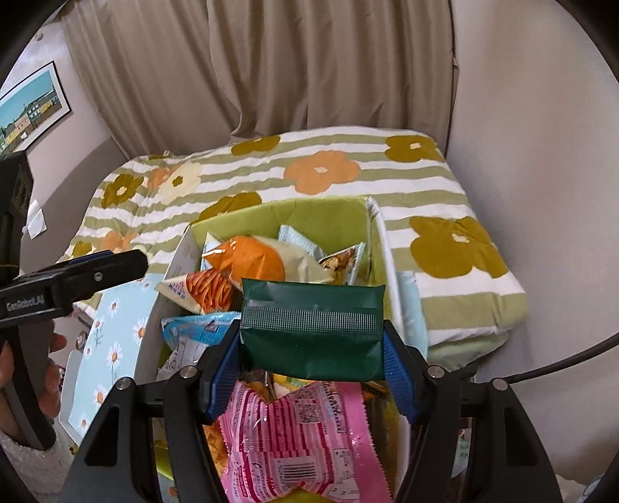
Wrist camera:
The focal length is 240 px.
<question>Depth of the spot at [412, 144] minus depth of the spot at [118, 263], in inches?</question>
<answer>30 in</answer>
